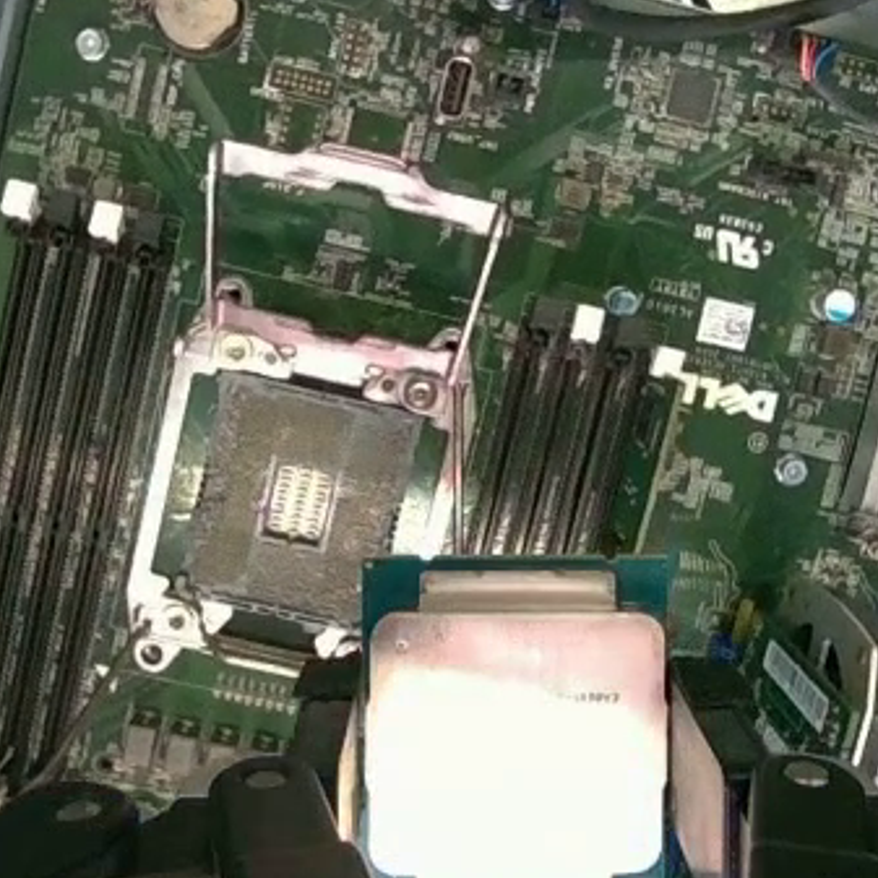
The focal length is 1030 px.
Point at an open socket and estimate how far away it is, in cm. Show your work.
Pixel: (300, 509)
Opposite edges: (169, 393), (462, 451)
Apparent size = sqrt((462 - 169)**2 + (451 - 393)**2) = 299 px
Physical size ~ 7.5 cm
Depth = focal length * physical size / apparent size = 1030 * 7.5 / 299 = 25.8 cm
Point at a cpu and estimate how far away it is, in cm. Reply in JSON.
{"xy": [514, 762], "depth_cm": 14.2}
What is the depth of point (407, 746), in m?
0.142
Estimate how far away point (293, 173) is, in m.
0.250
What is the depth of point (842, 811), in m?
0.098
